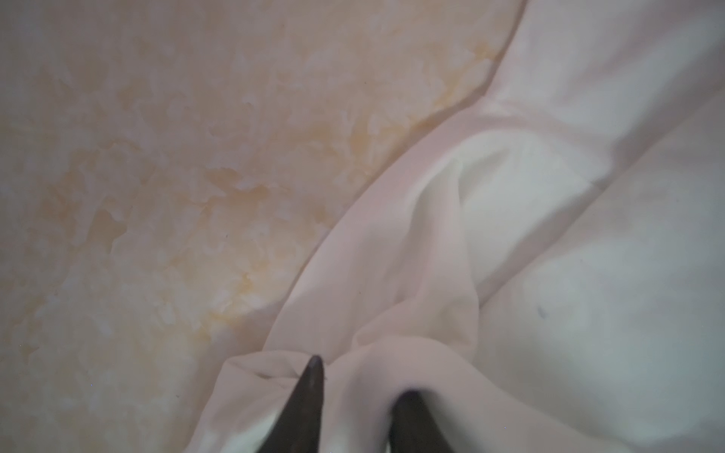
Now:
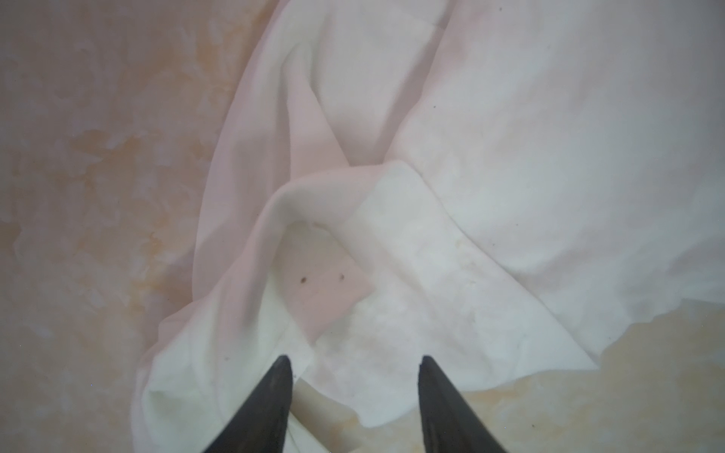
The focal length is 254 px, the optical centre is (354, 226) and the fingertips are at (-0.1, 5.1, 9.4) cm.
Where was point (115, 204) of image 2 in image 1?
[223, 237]
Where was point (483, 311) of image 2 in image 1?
out of view
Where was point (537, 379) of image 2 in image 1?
out of view
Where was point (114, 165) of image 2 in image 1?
[236, 204]
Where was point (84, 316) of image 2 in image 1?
[150, 327]
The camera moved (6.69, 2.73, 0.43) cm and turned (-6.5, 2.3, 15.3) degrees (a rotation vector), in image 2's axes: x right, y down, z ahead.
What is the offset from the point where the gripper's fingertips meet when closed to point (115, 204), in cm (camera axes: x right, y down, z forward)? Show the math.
Same point in image 1: (223, 237)
Lens distortion: small
With the camera's turn undone = (223, 237) rotated by (6.5, -2.3, -15.3) degrees = (215, 245)
Shift in x = 215 - 115 = 100 px
Pixels from centre = 215 - 354 = -139 px
Depth = (focal length * move right - pixels from centre * move ahead) / shift = (254 * 6.69 - (-139) * 0.43) / 100 = (1699.26 - (-59.77)) / 100 = 1759.03 / 100 = 17.6 cm
Right of the camera = (x - centre x) * depth / focal length = (115 - 354) * 17.6 / 254 = -16.6 cm
Down from the camera = (y - centre y) * depth / focal length = (204 - 226) * 17.6 / 254 = -1.5 cm
From the fingertips = (right, down, depth) - fingertips = (-16.6, -1.5, 17.6) - (-0.1, 5.1, 9.4) = (-16.5, -6.6, 8.2) cm
Would the fingertips close on that exact spot? no
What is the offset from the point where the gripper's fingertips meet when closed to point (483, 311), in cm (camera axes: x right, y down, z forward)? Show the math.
Same point in image 1: out of view, so can't triangulate
Estimated depth ≈ 14.5 cm
Right of the camera ≈ 7.4 cm
Down from the camera ≈ 4.6 cm
From the fingertips = (right, down, depth) - fingertips = (7.4, 4.6, 14.5) - (-0.1, 5.1, 9.4) = (7.5, -0.5, 5.1) cm
Would the fingertips close on that exact spot? no
